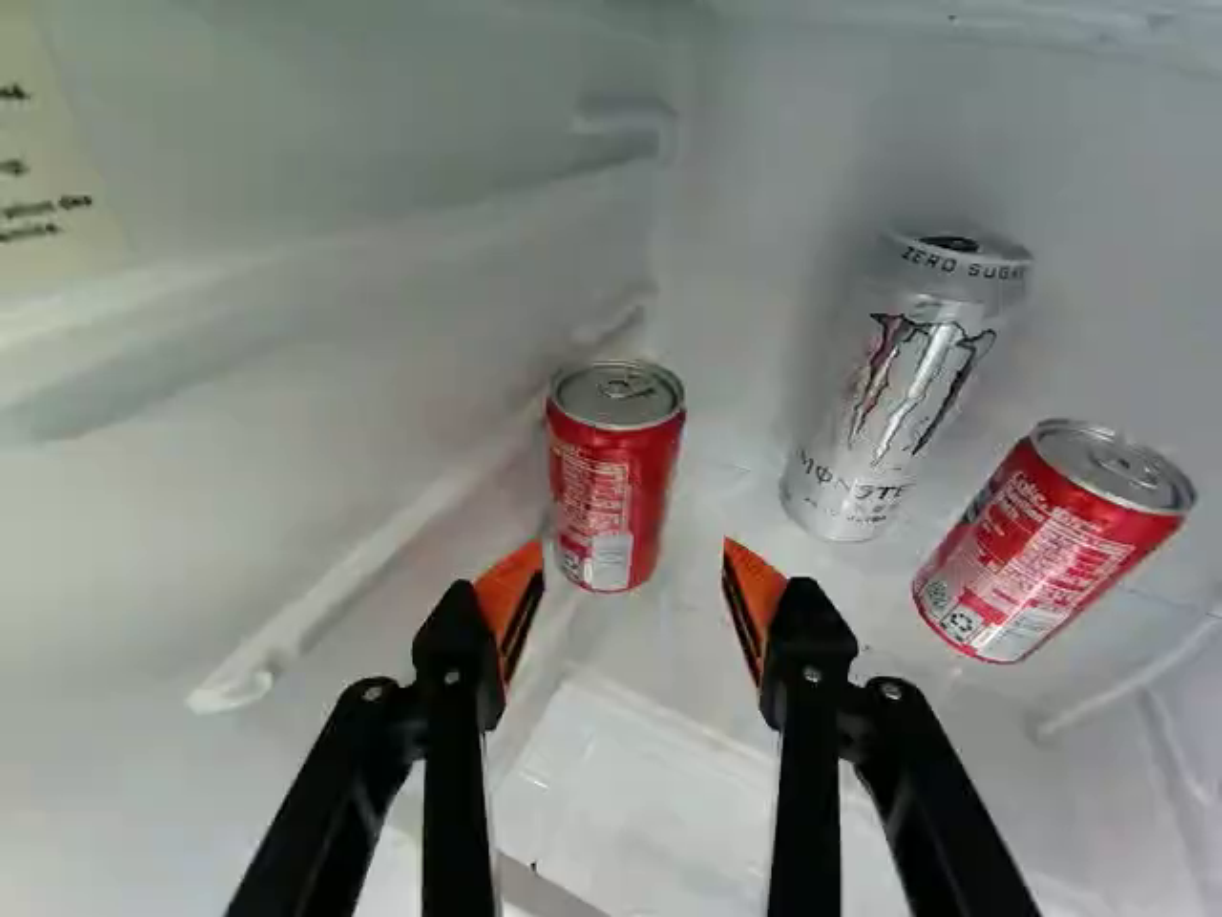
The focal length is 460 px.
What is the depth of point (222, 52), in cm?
7.3
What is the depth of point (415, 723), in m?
0.113
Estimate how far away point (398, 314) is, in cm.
12.3
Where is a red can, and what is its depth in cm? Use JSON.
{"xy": [615, 480], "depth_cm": 17.7}
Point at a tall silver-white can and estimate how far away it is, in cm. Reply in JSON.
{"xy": [907, 392], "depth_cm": 19.5}
